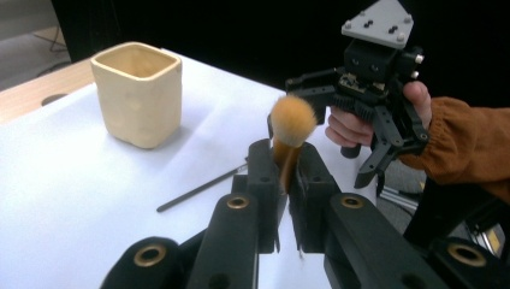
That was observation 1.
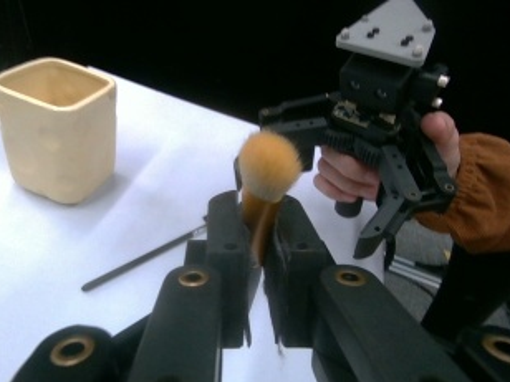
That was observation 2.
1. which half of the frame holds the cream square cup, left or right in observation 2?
left
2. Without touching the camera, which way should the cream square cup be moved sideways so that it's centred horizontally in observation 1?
right
